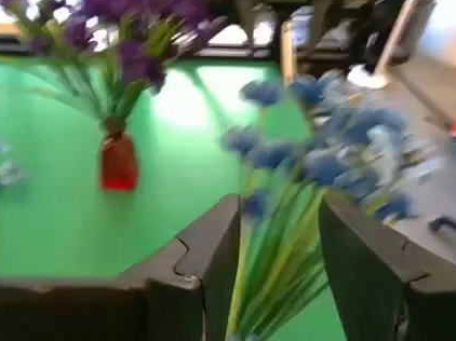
**Question:** Let's figure out how wide the red vase is. Report lengths in mm. Leave out the unit.
**Answer:** 47

**Question:** How far off is the red vase from whoever took this picture, in mm? Leave out the unit.
**Answer:** 490

